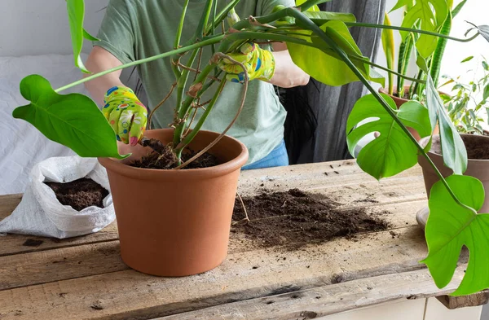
Operator: What is the maximum extent of the clay pot rim at pixel (179, 173)?
Robot: About 0.26 m.
Operator: What is the maximum extent of the soil pile on table at pixel (301, 218)?
Robot: About 0.35 m.
Operator: Let me know whether the terracotta pot at pixel (175, 208) exceeds 0.6 m in width. (yes/no)
Robot: no
Operator: I need to know which is nearer the camera, the soil pile on table at pixel (301, 218) or the clay pot rim at pixel (179, 173).
Robot: The clay pot rim sits closer.
Operator: I'd like the distance from the camera to the plant stem at pixel (376, 98).
Robot: Its depth is about 1.34 m.
